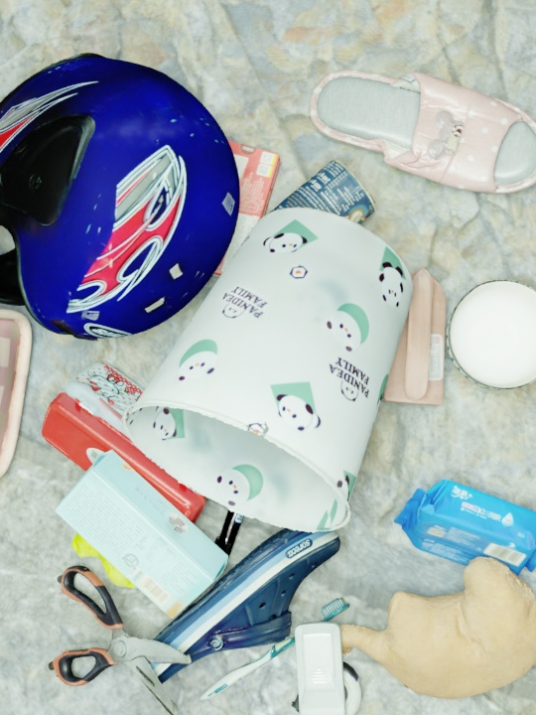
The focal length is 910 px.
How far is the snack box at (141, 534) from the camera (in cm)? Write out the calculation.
Edges: (80, 478), (204, 592)
True span parallel to the image plane ≈ 17.4 cm
Span in the image = √((204 − 80)² + (592 − 478)²) = 168 px
Distance from the camera = focal length × true span ÷ span in the image = 910 × 17.4 ÷ 168 = 94.2 cm
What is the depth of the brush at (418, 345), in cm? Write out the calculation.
Edges: (425, 269), (409, 404)
True span parallel to the image plane ≈ 14.7 cm
Span in the image = √((425 − 409)² + (404 − 269)²) = 136 px
Distance from the camera = focal length × true span ÷ span in the image = 910 × 14.7 ÷ 136 = 98.4 cm
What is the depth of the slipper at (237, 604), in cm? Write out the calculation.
Edges: (191, 660), (336, 533)
True span parallel to the image plane ≈ 20.1 cm
Span in the image = √((336 − 191)² + (660 − 533)²) = 193 px
Distance from the camera = focal length × true span ÷ span in the image = 910 × 20.1 ÷ 193 = 94.8 cm
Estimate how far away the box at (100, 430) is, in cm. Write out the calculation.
Edges: (55, 396), (204, 507)
True span parallel to the image plane ≈ 20.4 cm
Span in the image = √((204 − 55)² + (507 − 396)²) = 186 px
Distance from the camera = focal length × true span ÷ span in the image = 910 × 20.4 ÷ 186 = 99.8 cm
